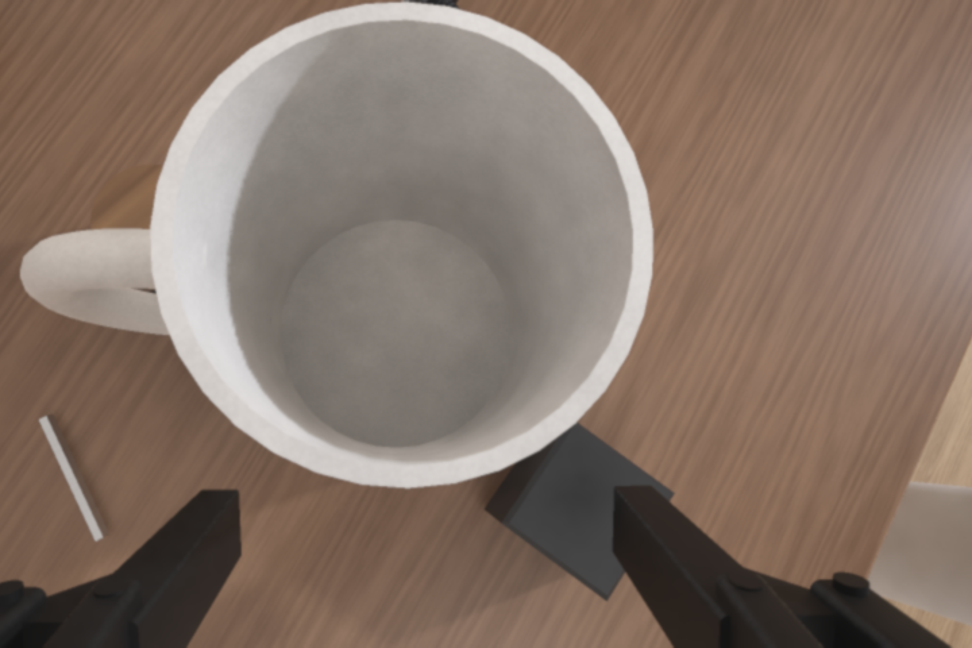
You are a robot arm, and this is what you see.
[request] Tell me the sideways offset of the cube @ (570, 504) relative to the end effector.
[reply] Lining my fingers up with the cube @ (570, 504) takes a sideways move of 3.5 centimetres to the right.
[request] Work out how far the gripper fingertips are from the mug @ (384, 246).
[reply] Measured at the fingertips, my distance to the mug @ (384, 246) is 8.6 centimetres.
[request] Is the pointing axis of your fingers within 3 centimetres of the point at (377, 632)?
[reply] No.
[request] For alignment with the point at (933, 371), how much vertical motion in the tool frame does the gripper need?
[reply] In the wrist camera image, the vertical offset of the point at (933, 371) from the gripper's pointing line is 2.1 centimetres up.
